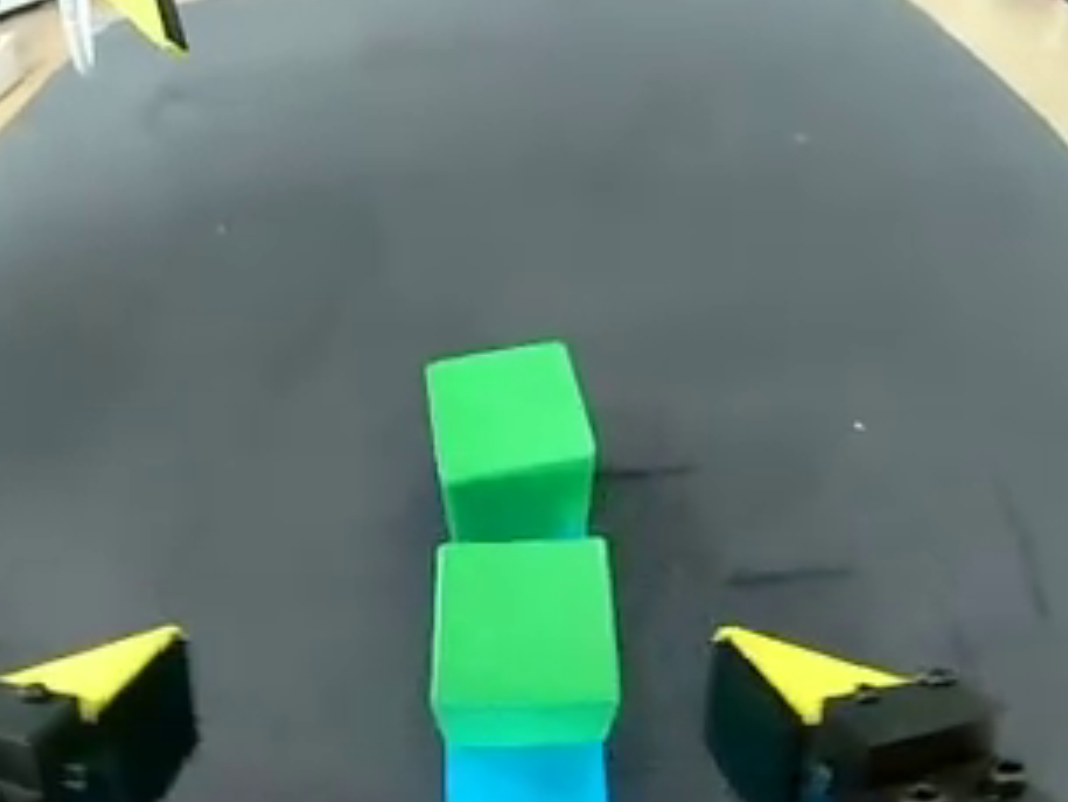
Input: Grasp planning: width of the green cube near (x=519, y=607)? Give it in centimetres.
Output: 2.8 cm
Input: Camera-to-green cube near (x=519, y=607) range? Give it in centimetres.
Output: 11.7 cm
